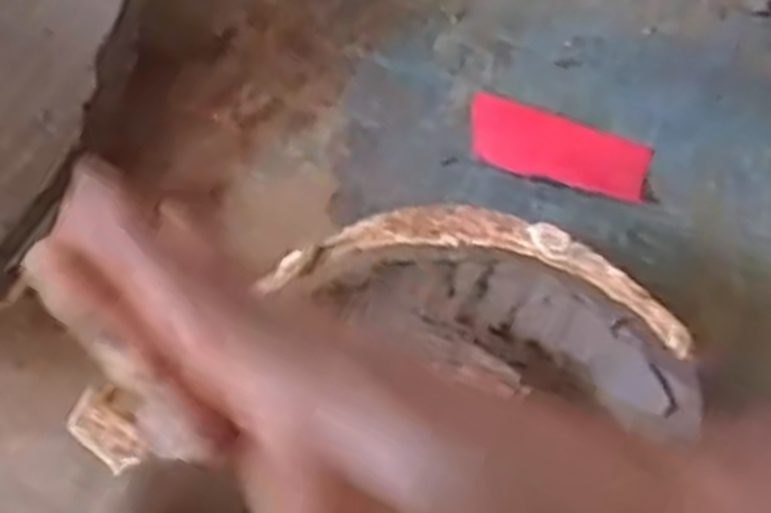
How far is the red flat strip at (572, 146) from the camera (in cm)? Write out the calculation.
Edges: (469, 121), (647, 177)
Actual size: about 11.6 cm
Size in the image = sqrt((647 - 469)^2 + (177 - 121)^2) = 187 px
Focal length: about 1040 px
Distance = focal length * actual size / size in the image = 1040 * 11.6 / 187 = 64.5 cm
